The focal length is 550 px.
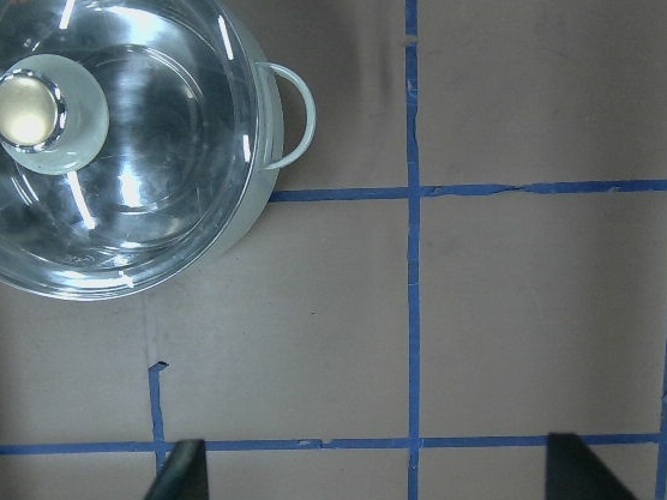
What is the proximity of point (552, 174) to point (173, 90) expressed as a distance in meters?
0.325

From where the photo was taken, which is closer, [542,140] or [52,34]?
[52,34]

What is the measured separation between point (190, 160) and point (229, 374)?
0.220 metres

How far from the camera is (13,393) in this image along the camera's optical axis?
532 mm

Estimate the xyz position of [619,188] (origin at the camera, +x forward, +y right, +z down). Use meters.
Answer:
(0.489, 0.253, -0.054)

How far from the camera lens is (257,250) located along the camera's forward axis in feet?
1.658

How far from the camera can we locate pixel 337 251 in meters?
0.504

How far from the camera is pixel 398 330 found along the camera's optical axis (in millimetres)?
514

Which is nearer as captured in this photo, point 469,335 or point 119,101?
point 119,101

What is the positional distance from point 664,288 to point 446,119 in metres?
0.251

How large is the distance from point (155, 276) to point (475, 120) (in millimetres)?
297

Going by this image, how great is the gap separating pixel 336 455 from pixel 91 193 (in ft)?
1.064

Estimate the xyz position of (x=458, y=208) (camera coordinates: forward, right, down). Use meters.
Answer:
(0.495, 0.112, -0.038)

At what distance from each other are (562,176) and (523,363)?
0.175 meters

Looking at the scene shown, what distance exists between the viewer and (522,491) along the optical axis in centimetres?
53.4

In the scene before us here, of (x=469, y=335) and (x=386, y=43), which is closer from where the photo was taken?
(x=386, y=43)

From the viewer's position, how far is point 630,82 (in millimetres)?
474

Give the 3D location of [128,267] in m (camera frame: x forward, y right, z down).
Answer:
(0.388, -0.143, 0.013)

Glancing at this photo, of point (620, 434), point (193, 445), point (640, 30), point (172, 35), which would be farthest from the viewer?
point (620, 434)

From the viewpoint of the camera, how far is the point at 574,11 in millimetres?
467

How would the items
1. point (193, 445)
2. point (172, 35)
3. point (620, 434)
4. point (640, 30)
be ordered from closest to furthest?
point (193, 445) < point (172, 35) < point (640, 30) < point (620, 434)

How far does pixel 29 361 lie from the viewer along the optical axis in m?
0.527

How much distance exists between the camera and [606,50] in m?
0.471
